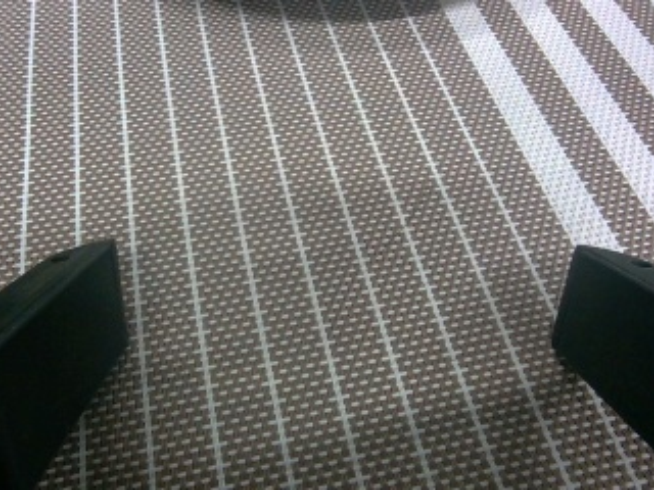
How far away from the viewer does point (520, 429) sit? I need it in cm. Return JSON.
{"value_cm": 9.0}

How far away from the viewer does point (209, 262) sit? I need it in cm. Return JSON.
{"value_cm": 10.0}

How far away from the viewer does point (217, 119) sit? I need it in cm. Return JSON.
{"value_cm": 11.8}

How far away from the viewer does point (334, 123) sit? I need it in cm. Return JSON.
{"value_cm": 12.0}

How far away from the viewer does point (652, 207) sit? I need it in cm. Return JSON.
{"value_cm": 11.5}

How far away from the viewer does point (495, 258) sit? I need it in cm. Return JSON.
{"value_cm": 10.6}

